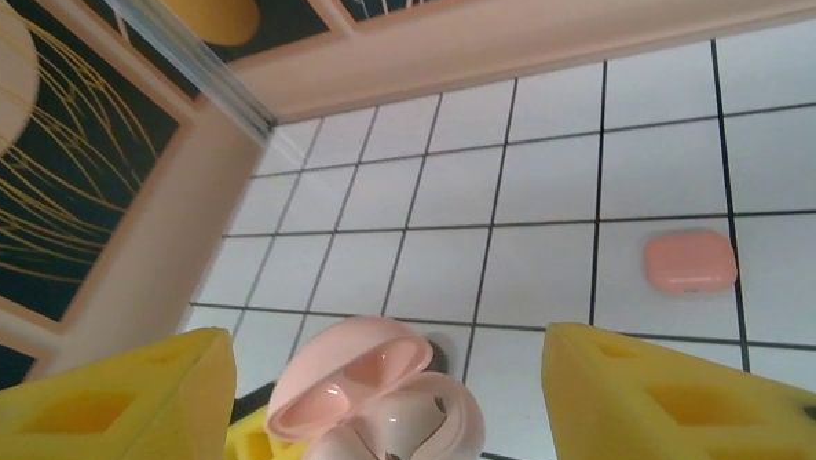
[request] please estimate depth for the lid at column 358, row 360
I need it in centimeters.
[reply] Approx. 13.9cm
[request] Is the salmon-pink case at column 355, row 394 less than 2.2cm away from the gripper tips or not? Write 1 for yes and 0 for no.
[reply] 0
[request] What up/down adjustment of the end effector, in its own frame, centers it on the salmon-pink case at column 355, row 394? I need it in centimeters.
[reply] Down 4.3cm
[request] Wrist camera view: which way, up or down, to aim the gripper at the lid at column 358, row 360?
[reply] Down
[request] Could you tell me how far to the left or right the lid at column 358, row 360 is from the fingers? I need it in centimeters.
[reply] Left 0.7cm
